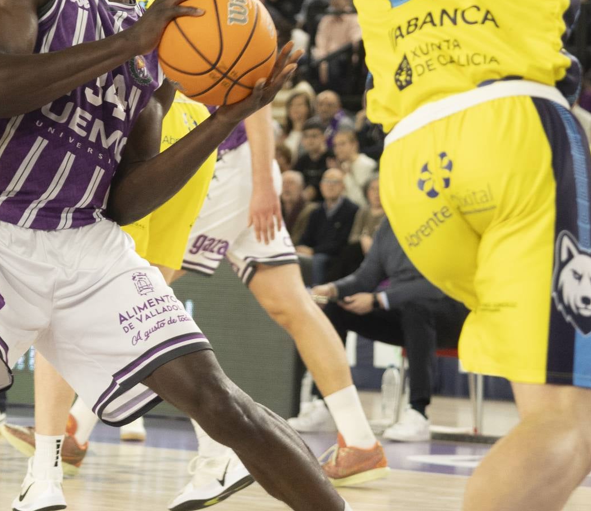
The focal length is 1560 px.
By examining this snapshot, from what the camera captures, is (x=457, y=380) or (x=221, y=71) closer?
(x=221, y=71)

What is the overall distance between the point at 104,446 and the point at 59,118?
455 cm

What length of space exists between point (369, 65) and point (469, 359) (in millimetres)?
665

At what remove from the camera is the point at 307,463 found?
3.72 m

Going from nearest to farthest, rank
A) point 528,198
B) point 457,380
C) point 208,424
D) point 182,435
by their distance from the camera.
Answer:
point 528,198 < point 208,424 < point 182,435 < point 457,380

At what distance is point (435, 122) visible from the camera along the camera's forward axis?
292 centimetres

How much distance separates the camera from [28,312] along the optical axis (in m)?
3.83

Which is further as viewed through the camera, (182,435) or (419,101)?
(182,435)

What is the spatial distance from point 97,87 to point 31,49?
24 cm

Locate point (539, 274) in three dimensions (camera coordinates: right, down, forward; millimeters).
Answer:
(432, 34, 2763)

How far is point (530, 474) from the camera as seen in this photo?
2.68 m

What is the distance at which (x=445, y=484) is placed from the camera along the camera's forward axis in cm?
702

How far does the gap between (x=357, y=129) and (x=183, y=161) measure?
10123 millimetres

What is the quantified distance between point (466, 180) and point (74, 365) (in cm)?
146

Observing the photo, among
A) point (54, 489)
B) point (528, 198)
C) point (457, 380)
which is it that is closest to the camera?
point (528, 198)

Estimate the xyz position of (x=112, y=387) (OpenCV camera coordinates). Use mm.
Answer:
(-453, 326, 3842)

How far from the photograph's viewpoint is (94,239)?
13.1 ft

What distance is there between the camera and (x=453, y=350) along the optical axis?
9.66m

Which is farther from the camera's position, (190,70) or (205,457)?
(205,457)

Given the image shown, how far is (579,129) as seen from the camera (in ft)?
9.58

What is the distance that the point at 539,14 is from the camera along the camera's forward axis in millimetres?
2934

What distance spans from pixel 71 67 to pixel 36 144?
426 mm

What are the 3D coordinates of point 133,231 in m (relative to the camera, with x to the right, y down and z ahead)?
(-0.59, -0.09, 5.65)
